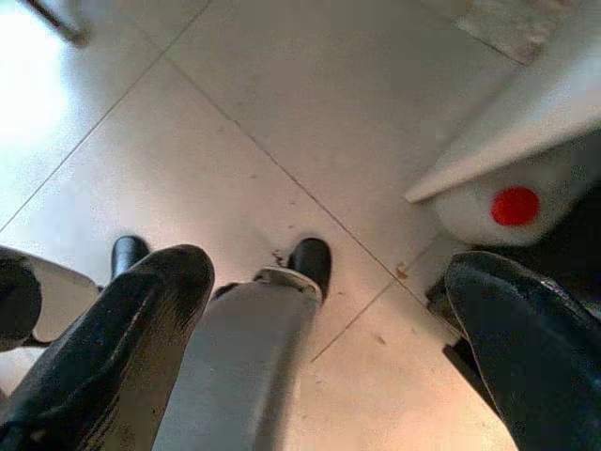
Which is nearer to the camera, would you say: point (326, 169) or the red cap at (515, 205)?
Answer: It's the red cap at (515, 205).
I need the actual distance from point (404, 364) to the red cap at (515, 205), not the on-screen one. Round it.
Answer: Close to 34 centimeters.
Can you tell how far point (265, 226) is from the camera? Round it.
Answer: The depth is 66 centimeters.
